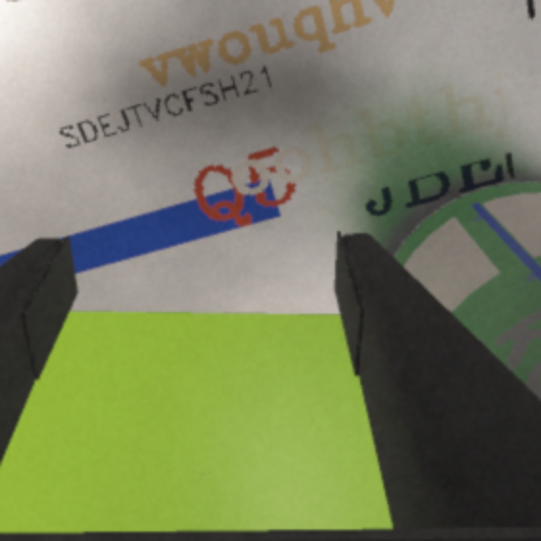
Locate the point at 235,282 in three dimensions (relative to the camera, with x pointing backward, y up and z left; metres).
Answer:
(-0.181, -0.003, 0.011)

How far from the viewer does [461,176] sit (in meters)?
0.167

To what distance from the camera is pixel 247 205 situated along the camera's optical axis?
0.168 metres

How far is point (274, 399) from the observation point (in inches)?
8.03

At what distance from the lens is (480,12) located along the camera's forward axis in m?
0.144

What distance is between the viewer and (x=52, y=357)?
19.1 cm

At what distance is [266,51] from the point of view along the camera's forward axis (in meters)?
0.146

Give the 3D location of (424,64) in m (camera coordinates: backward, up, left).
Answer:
(-0.150, 0.055, -0.041)

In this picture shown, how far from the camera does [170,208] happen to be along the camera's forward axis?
16.7 centimetres

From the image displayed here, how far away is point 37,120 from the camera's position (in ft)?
0.498

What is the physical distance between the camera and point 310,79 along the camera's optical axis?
15.0 cm
